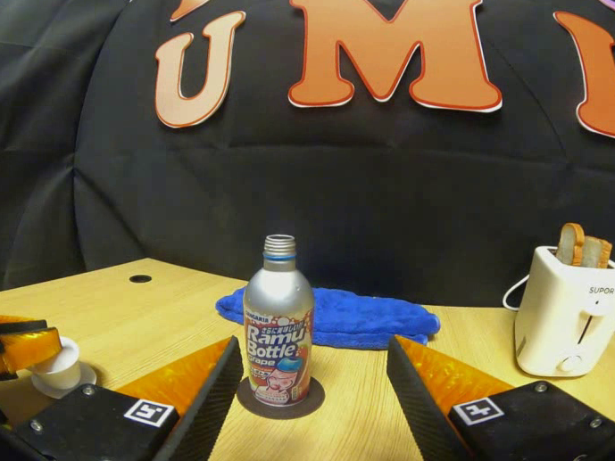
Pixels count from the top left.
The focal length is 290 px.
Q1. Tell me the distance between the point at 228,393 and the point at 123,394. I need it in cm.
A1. 5.2 centimeters

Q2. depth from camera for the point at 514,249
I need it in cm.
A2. 37.3 centimeters

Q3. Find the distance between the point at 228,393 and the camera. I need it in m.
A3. 0.109 meters

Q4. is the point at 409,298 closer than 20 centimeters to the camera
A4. nope

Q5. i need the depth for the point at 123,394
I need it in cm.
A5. 7.0 centimeters

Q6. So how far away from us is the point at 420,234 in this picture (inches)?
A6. 16.8 inches

